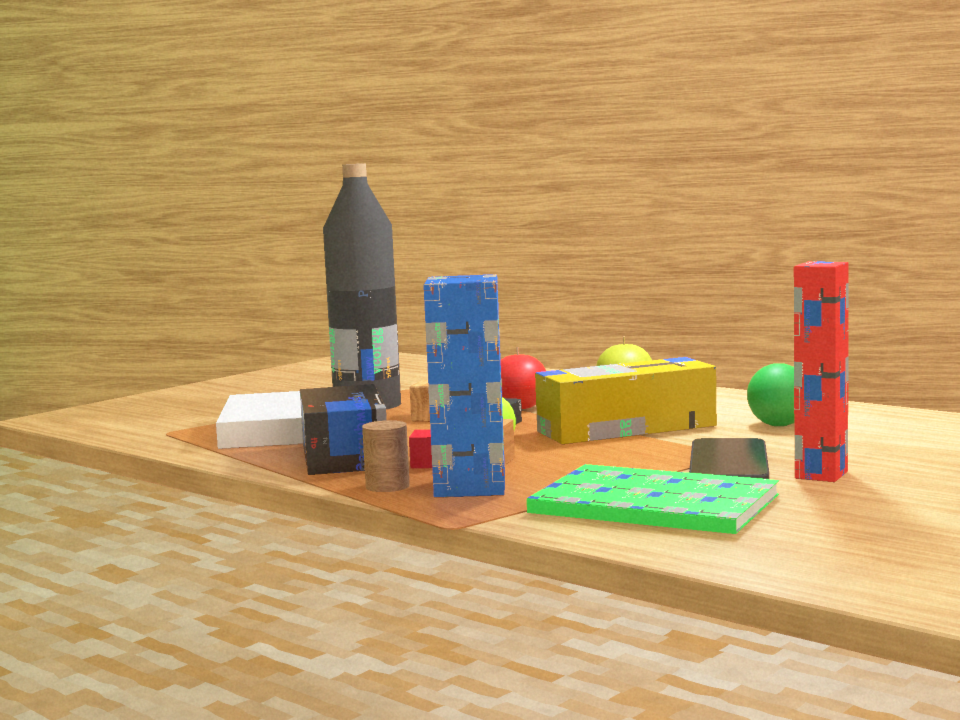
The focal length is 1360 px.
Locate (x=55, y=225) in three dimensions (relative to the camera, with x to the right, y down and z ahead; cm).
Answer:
(-158.5, -50.2, 509.1)

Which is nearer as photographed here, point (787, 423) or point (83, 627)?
point (787, 423)

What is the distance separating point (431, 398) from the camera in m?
1.292

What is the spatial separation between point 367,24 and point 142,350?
1477mm

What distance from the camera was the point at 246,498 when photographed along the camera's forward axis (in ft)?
4.653

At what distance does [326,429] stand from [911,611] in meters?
0.655

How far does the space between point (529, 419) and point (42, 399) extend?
3.984 metres

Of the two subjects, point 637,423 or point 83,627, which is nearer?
point 637,423

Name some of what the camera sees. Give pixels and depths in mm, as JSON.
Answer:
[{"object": "book", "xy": [656, 498], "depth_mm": 1223}, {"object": "box", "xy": [625, 399], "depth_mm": 1524}]

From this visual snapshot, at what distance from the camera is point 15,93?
16.528 feet

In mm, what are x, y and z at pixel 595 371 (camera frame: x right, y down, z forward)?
(132, 13, 1553)

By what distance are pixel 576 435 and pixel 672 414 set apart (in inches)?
4.68

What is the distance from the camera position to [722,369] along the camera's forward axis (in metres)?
4.605

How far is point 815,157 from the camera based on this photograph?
4.419 metres

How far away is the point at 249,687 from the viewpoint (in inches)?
103.05

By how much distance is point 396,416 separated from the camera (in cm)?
169.6

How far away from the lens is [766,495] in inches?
48.78

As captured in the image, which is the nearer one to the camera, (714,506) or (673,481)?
(714,506)
